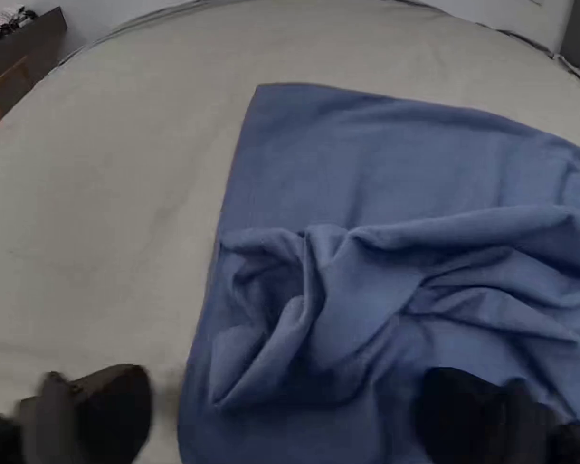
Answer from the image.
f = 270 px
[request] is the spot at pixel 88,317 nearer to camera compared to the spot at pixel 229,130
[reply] yes
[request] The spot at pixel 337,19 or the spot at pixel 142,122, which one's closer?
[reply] spot at pixel 142,122
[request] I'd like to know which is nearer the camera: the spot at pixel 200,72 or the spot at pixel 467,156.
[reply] spot at pixel 467,156
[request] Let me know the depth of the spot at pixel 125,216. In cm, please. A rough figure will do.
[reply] 17
